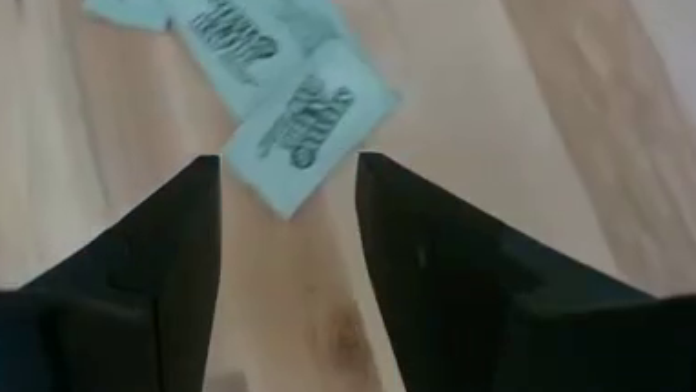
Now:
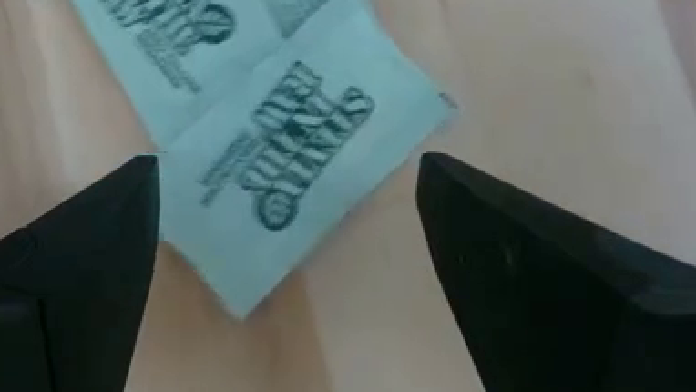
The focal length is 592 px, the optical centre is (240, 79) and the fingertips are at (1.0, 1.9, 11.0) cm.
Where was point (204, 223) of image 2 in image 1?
[262, 168]
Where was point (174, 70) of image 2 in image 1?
[243, 74]
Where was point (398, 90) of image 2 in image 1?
[368, 89]
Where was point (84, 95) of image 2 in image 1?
[191, 91]
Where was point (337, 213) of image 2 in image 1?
[337, 159]
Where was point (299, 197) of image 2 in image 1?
[316, 150]
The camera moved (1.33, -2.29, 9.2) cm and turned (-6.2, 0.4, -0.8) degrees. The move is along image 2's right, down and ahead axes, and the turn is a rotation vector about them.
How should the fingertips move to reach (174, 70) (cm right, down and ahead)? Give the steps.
In image 1: (243, 74)
Lens distortion: small
With the camera's turn undone = (243, 74) rotated by (6.2, -0.4, 0.8) degrees = (239, 10)
Shift in x = 239 - 174 = 65 px
Pixels from centre = 239 - 240 = -1 px
Depth = (focal length × move right - pixels from centre × move ahead) / shift = (592 × 1.33 - (-1) × 9.2) / 65 = (787.36 - (-9.2)) / 65 = 796.56 / 65 = 12.3 cm
Right of the camera = (x - centre x) × depth / focal length = (174 - 240) × 12.3 / 592 = -1.4 cm
Down from the camera = (y - centre y) × depth / focal length = (70 - 79) × 12.3 / 592 = -0.2 cm
Offset = (right, down, depth) - fingertips = (-1.4, -0.2, 12.3) - (1.0, 1.9, 11.0) = (-2.4, -2.1, 1.3) cm
Between the fingers? no
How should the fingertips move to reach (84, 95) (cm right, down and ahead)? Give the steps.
In image 1: (191, 91)
Lens distortion: small
With the camera's turn undone = (191, 91) rotated by (6.2, -0.4, 0.8) degrees = (187, 26)
Shift in x = 187 - 84 = 103 px
Pixels from centre = 187 - 240 = -53 px
Depth = (focal length × move right - pixels from centre × move ahead) / shift = (592 × 1.33 - (-53) × 9.2) / 103 = (787.36 - (-487.6)) / 103 = 1274.96 / 103 = 12.4 cm
Right of the camera = (x - centre x) × depth / focal length = (84 - 240) × 12.4 / 592 = -3.3 cm
Down from the camera = (y - centre y) × depth / focal length = (95 - 79) × 12.4 / 592 = 0.3 cm
Offset = (right, down, depth) - fingertips = (-3.3, 0.3, 12.4) - (1.0, 1.9, 11.0) = (-4.3, -1.6, 1.4) cm
Between the fingers? no
